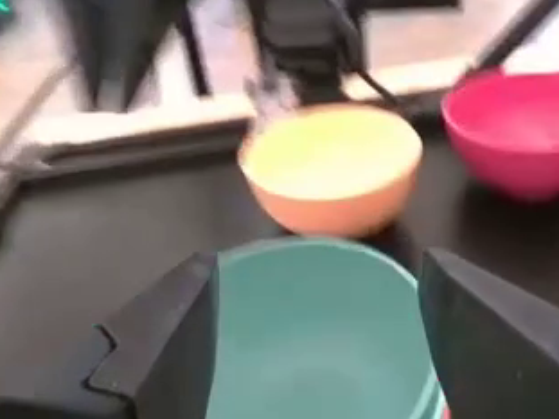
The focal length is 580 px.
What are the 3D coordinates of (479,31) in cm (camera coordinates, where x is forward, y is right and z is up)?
(294.9, 102.2, 91.4)

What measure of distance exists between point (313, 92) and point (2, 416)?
0.616 metres

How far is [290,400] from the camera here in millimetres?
316

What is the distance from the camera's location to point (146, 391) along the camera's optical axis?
6.4cm

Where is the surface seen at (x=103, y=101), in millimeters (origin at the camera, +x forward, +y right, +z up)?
(265, -81, 50)

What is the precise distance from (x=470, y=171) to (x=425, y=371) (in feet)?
1.092

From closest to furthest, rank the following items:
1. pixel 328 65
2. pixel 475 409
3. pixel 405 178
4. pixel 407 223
1. pixel 475 409
2. pixel 405 178
3. pixel 407 223
4. pixel 328 65

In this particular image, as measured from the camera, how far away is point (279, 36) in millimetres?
577

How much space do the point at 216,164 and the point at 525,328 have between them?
1.919 ft

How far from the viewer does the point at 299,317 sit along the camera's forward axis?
0.331 m

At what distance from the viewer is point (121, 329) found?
0.074 meters

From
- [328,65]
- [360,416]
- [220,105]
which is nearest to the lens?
[360,416]

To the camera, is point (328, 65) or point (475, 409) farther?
point (328, 65)

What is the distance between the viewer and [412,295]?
0.908 feet

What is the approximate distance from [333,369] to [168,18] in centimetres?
20.1

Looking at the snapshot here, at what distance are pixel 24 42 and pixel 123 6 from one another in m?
4.551

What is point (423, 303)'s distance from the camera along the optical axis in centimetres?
10.6

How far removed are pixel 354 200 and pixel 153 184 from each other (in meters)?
0.279

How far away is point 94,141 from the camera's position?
707mm

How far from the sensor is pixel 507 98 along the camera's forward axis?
0.557m

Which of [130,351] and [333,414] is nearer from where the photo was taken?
[130,351]

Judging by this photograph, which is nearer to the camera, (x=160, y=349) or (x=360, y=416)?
(x=160, y=349)

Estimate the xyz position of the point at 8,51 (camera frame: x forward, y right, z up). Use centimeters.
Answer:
(414.2, -198.6, 115.7)
